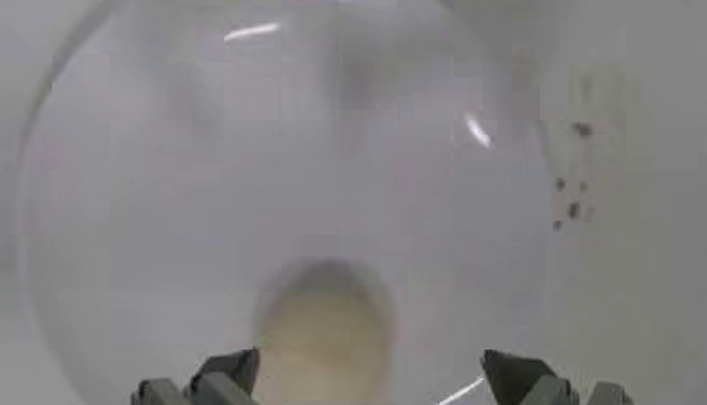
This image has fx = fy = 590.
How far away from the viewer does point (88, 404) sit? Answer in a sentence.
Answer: Relative to the camera, point (88, 404) sits at a depth of 31.9 cm.
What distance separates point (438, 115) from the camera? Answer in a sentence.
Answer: From the viewpoint of this photo, point (438, 115) is 37.8 cm away.
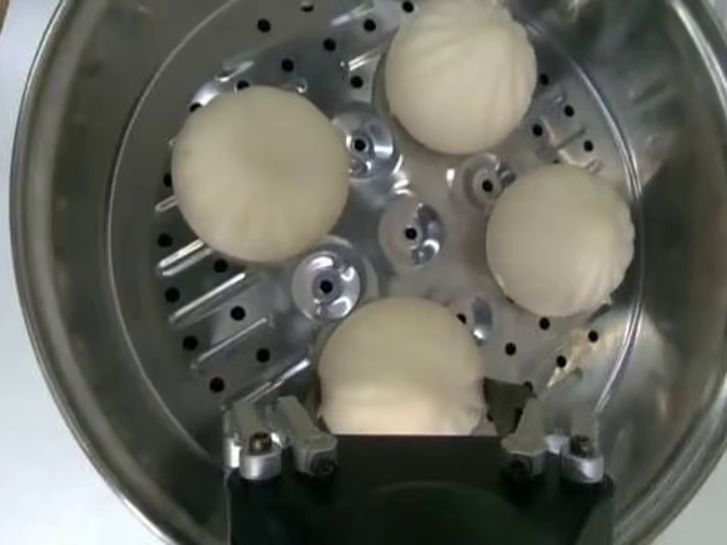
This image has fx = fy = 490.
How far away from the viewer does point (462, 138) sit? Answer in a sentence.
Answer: Relative to the camera, point (462, 138) sits at a depth of 22.9 cm.
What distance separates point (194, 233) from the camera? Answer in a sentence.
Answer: From the viewpoint of this photo, point (194, 233) is 20.8 cm away.
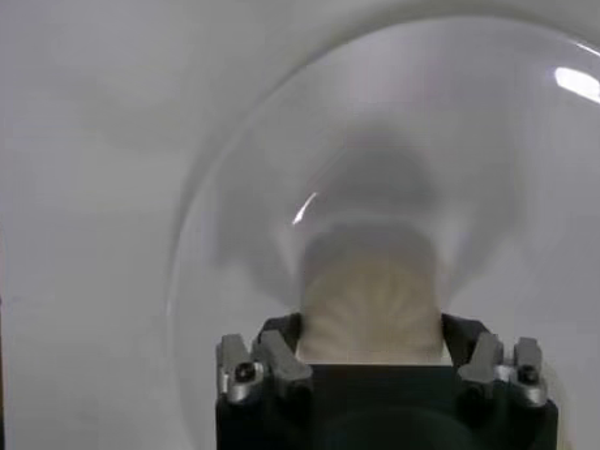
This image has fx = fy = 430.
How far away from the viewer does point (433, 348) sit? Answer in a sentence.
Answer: Relative to the camera, point (433, 348) sits at a depth of 21.7 cm.
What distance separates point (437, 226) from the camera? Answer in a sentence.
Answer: From the viewpoint of this photo, point (437, 226) is 23.6 cm away.
